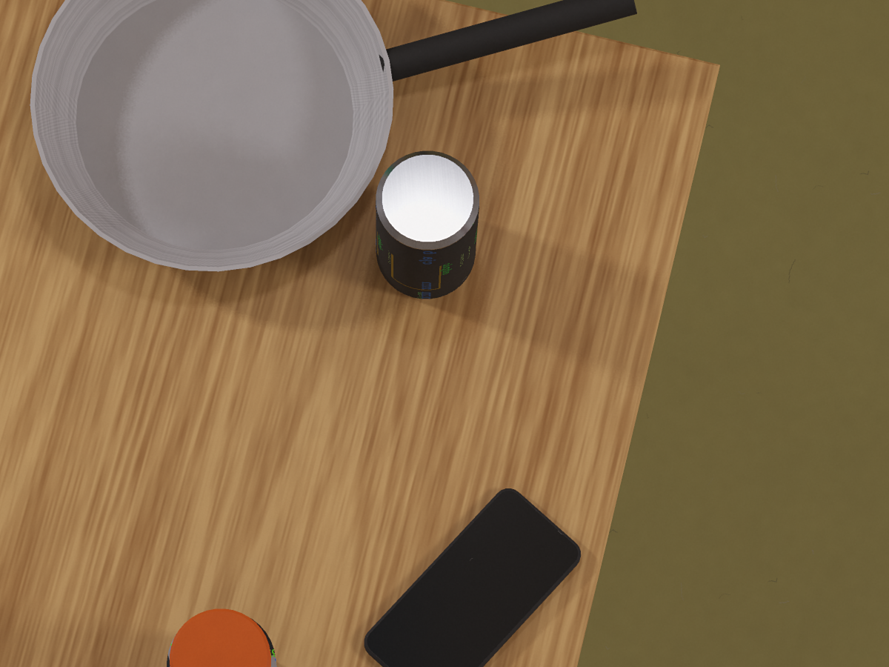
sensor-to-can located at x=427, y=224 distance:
2.4 m
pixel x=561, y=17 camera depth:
2.5 m
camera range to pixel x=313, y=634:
2.4 m
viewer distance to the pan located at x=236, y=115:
2.5 m
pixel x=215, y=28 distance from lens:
2.6 m
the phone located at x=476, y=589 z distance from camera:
2.4 m
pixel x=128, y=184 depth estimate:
2.5 m
